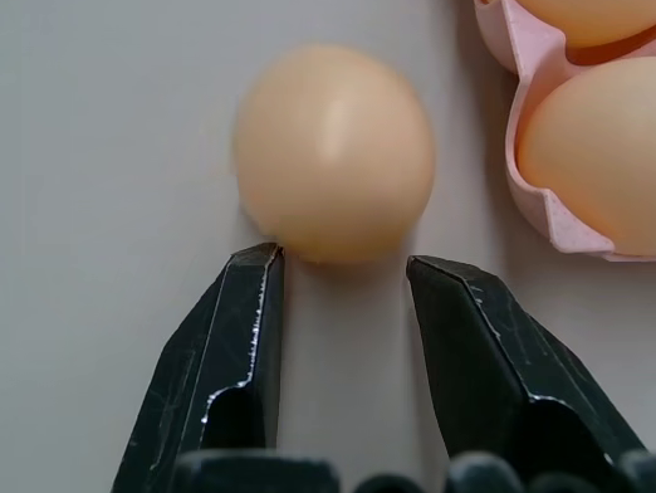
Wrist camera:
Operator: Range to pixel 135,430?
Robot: 2.3 in.
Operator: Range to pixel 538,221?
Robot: 4.0 in.
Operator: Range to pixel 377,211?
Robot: 3.6 in.
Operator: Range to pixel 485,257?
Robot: 4.3 in.
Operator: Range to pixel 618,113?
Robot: 3.6 in.
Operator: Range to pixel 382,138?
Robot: 3.5 in.
